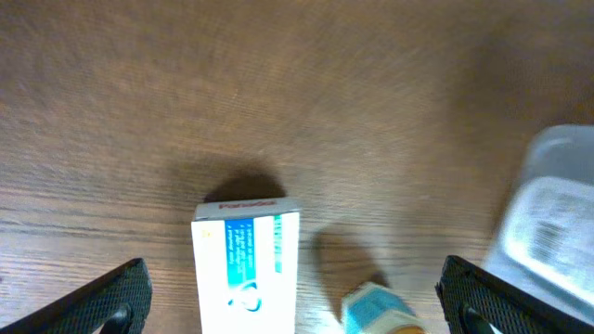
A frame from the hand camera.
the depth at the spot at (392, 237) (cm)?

20.1 centimeters.

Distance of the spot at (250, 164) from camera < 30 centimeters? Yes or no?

Yes.

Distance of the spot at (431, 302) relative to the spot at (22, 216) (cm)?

25.7 centimeters.

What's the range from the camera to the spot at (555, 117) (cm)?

21.3 centimeters.

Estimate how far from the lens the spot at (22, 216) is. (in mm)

144 millimeters.

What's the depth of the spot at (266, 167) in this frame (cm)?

16.9 centimeters.

